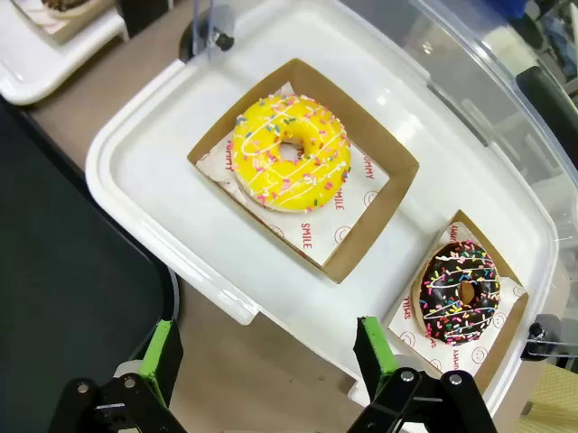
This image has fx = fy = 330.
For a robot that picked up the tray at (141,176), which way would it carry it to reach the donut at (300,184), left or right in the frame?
right
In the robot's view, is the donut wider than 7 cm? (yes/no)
yes
